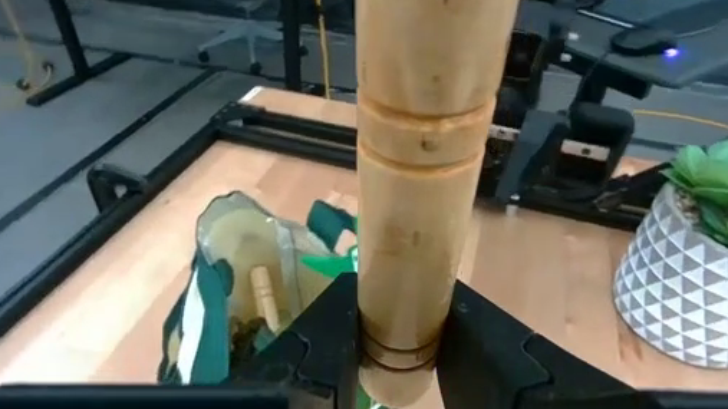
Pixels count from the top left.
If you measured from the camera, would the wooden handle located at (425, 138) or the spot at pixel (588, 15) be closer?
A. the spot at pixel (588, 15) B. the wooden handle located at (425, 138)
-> B
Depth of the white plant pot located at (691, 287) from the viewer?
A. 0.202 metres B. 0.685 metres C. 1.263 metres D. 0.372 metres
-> D
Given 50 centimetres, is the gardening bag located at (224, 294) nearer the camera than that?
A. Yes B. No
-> A
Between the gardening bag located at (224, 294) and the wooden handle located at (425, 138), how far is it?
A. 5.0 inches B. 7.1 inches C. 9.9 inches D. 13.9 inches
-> C
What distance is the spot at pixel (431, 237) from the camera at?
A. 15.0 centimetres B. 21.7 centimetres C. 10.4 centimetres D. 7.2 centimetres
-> D
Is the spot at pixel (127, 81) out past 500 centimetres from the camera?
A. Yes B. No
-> B
